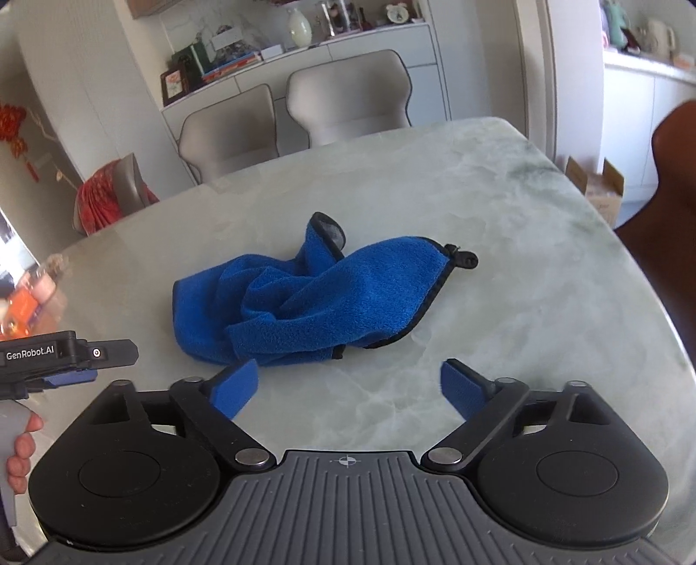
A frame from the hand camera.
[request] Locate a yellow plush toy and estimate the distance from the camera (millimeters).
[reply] Can't see any yellow plush toy
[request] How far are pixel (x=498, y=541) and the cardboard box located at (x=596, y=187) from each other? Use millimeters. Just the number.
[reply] 1455
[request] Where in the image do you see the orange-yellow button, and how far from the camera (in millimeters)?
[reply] Not in this picture
